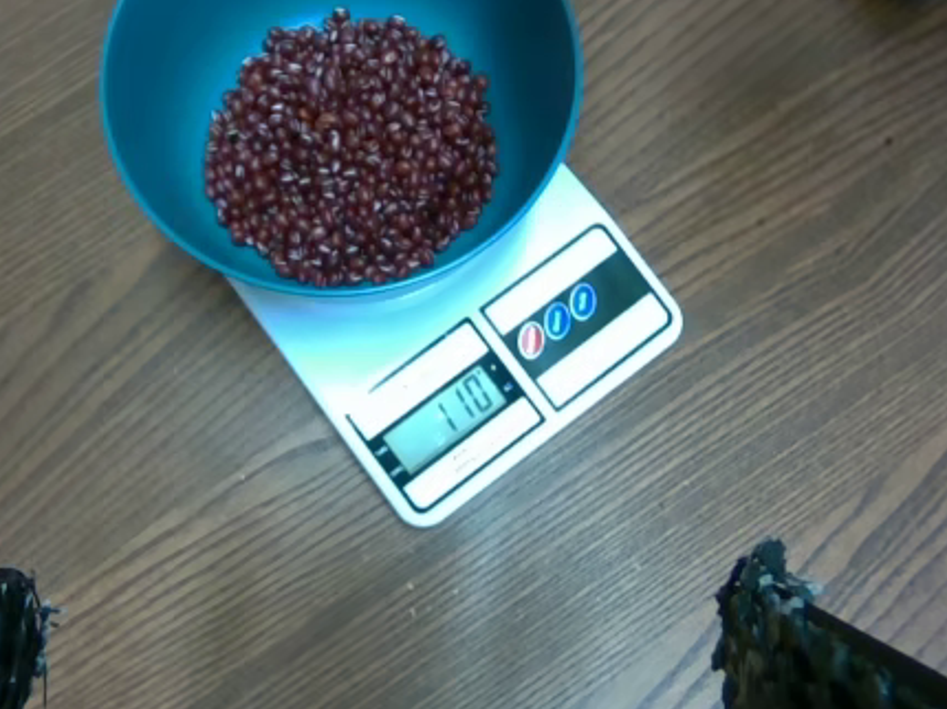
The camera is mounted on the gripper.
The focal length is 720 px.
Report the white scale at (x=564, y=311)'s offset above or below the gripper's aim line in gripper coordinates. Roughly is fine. The up/down move of the end effector in its own frame that lines it up with the white scale at (x=564, y=311) is 5cm down.
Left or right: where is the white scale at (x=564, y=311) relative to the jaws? The side of the gripper that the white scale at (x=564, y=311) is on is the right.
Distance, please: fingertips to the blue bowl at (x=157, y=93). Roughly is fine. Measured from the fingertips, the blue bowl at (x=157, y=93) is 24cm away.
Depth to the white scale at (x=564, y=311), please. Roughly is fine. Looking through the camera, the white scale at (x=564, y=311) is about 31cm away.
